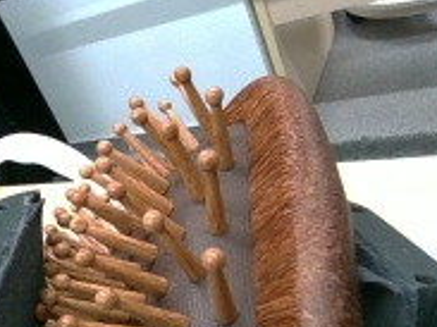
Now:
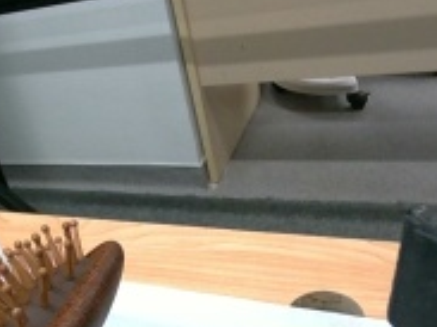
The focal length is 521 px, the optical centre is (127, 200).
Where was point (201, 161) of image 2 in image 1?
hidden
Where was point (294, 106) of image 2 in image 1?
[376, 34]
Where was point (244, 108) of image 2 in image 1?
[320, 45]
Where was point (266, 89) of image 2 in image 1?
[340, 20]
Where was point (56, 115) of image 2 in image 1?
[118, 84]
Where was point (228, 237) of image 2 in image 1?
[384, 169]
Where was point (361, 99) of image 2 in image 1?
out of view
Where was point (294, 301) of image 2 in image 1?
out of view
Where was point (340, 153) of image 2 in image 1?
out of view
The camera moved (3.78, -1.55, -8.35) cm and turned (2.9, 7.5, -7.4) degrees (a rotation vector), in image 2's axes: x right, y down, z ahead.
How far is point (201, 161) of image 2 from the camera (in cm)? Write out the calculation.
In image 1: hidden, so can't triangulate
Depth by eye ≈ 157.2 cm
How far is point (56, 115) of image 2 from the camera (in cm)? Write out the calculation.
In image 1: (118, 84)
Lens distortion: small
With the camera's turn undone = (118, 84) rotated by (-2.9, -7.5, 7.4) degrees = (63, 106)
Parallax in y = 106 - 115 = -9 px, too small to triangulate
Depth by eye ≈ 166.7 cm
